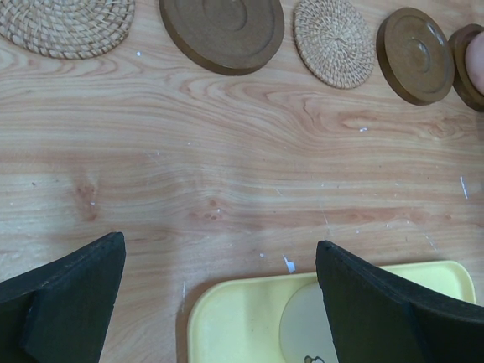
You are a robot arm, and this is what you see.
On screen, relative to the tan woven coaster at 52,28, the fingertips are lower.
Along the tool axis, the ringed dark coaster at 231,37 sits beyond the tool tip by 198 mm.
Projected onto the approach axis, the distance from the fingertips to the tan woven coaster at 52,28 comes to 151 mm.
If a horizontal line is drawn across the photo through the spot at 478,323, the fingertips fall above it.
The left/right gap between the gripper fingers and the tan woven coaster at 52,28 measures 118 mm to the left.
